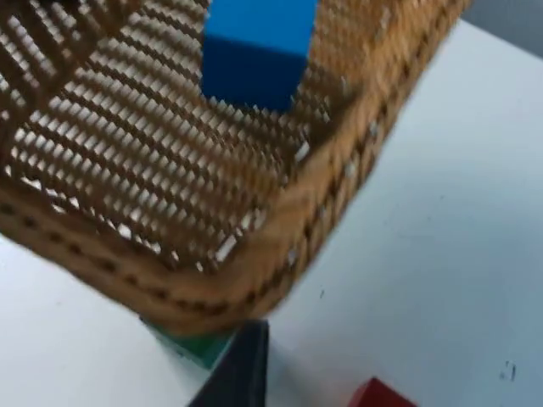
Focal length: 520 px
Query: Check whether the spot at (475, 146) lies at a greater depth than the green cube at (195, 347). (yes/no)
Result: Yes.
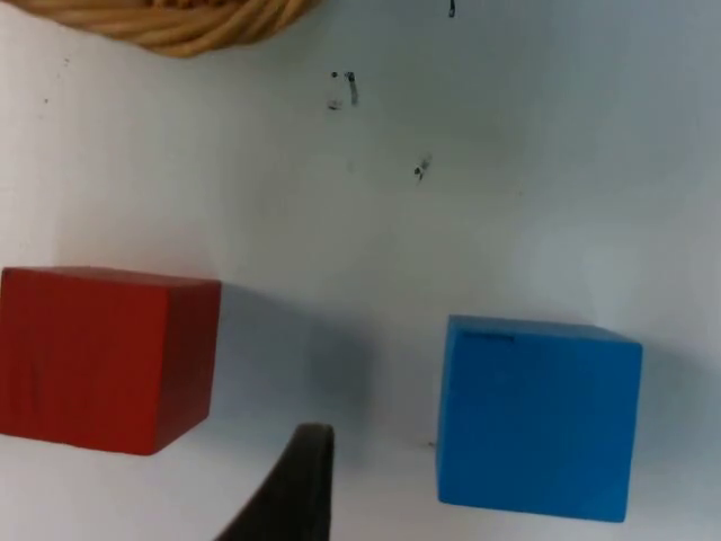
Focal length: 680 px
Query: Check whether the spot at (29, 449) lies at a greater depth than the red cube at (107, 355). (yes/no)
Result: Yes.
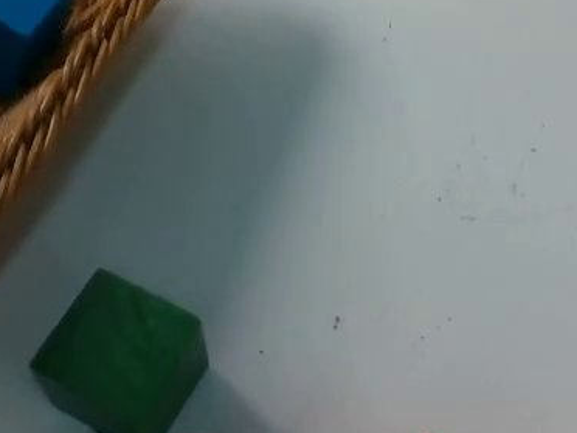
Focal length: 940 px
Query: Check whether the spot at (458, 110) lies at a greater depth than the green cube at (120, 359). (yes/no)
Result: Yes.
